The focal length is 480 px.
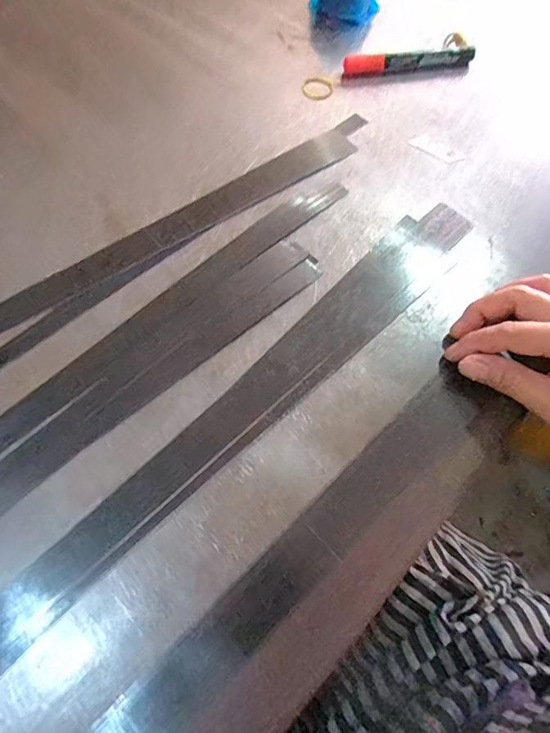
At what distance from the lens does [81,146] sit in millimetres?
406

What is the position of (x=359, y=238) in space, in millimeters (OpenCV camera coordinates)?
(66, -100, 370)

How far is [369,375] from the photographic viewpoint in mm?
314

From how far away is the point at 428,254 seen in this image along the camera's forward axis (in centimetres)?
36.7

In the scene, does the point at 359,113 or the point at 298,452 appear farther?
the point at 359,113

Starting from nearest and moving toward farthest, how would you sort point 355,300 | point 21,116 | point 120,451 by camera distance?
1. point 120,451
2. point 355,300
3. point 21,116

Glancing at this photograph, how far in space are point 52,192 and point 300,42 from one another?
31.2cm

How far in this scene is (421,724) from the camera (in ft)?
1.118

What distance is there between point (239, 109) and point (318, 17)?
191mm

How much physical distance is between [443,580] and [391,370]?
22.1 cm

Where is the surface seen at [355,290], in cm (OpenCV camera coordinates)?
(5.9, -5.5, 34.5)

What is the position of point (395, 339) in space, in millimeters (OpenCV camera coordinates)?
(84, -18, 329)

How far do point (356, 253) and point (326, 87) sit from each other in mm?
208

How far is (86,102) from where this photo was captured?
0.436 m

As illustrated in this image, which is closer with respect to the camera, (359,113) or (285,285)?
(285,285)

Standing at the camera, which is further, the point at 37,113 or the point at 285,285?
the point at 37,113

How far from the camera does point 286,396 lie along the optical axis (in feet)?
0.997

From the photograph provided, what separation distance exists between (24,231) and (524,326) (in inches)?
14.02

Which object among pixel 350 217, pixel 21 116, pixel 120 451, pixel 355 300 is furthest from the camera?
pixel 21 116

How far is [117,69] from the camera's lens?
462 millimetres

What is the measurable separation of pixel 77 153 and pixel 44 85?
0.362 ft

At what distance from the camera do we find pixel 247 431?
0.960 ft

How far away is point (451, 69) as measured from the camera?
488mm
